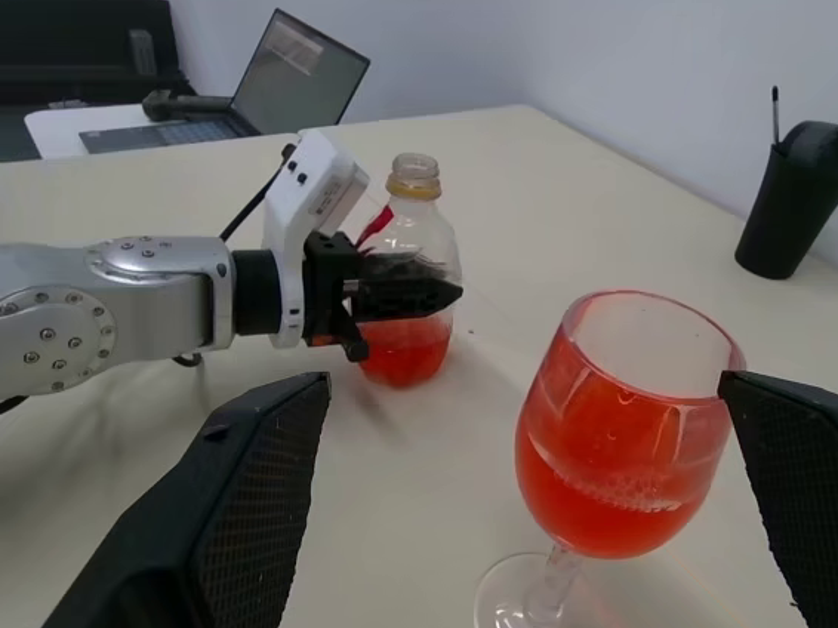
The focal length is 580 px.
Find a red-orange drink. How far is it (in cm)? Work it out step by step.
Location: (616, 462)
Opposite edges: (520, 418), (703, 501)
Span in pixels = sqrt((703 - 520)**2 + (501 - 418)**2) = 201 px
True span ~ 6.2 cm
Depth = focal length * true span / span in pixels = 580 * 6.2 / 201 = 17.9 cm
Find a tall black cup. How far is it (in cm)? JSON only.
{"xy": [797, 199], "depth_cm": 52.5}
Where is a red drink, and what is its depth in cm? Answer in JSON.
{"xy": [406, 348], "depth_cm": 37.0}
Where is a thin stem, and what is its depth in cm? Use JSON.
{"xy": [548, 596], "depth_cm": 29.0}
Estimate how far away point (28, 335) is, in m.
0.239
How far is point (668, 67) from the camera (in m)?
0.717
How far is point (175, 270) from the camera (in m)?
0.279
